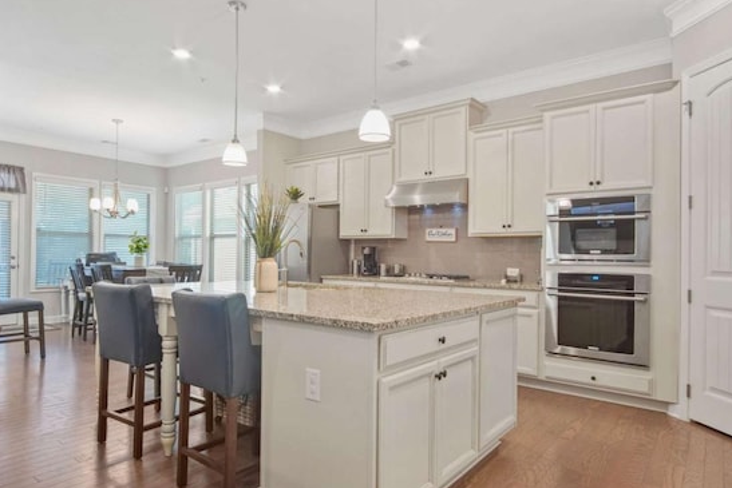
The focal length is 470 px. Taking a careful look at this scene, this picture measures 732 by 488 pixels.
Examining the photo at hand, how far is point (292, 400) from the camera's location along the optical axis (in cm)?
195

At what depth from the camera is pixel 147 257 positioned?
8.39 m

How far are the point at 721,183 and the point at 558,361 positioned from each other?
176cm

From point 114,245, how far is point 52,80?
3.71 m

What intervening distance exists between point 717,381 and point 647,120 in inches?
74.1

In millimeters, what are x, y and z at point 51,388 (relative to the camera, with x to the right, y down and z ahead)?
(-2615, 1203, 3864)

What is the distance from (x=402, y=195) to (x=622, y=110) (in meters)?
2.17

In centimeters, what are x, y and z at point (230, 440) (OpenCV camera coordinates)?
(-60, 88, 207)

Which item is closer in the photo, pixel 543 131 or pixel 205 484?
pixel 205 484

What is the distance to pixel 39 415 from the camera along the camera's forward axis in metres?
3.23

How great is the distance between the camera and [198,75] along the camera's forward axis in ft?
15.7

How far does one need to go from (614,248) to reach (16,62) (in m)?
5.58

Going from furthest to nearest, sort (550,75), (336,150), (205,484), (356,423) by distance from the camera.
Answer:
1. (336,150)
2. (550,75)
3. (205,484)
4. (356,423)

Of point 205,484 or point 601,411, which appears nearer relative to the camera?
point 205,484

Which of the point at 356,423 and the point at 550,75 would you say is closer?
the point at 356,423

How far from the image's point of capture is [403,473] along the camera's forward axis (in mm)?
1858

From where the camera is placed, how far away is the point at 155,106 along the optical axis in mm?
5796

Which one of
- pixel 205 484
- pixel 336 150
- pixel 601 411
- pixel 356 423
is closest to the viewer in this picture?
pixel 356 423

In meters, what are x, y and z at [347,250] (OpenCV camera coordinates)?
(-0.24, 0.09, 6.01)

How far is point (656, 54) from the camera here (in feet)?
12.8

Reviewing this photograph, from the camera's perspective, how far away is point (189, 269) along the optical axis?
6082 millimetres

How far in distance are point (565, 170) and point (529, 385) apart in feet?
6.27

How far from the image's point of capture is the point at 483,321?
2464 millimetres
